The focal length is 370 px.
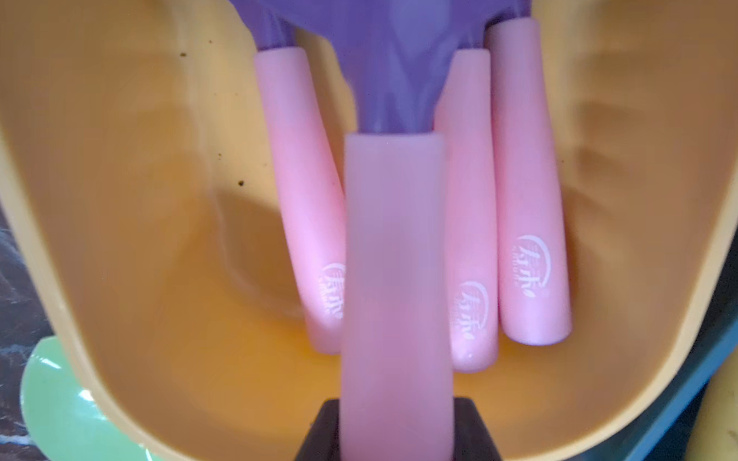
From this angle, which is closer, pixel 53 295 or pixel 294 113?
pixel 53 295

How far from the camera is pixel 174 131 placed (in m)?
0.126

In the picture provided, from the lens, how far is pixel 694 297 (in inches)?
3.56

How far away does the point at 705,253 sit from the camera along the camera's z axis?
0.086m

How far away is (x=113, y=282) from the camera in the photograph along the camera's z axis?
10.5cm

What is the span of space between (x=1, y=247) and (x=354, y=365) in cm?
17.2

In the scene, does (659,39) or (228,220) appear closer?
(659,39)

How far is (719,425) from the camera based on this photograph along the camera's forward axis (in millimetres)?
142

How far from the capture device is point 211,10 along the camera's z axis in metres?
0.120

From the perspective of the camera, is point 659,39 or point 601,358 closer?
point 659,39

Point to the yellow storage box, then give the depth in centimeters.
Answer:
(101, 167), 10.0 centimeters

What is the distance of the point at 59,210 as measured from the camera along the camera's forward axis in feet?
0.294

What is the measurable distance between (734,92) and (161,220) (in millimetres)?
157

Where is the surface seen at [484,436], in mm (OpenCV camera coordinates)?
(24, 40, 78)

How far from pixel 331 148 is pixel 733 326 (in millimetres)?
131

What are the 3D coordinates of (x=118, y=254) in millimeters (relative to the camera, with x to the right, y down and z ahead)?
(-67, 6, 107)

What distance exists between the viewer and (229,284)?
0.494 feet

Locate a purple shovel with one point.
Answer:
(392, 281)

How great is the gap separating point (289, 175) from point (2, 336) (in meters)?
0.159
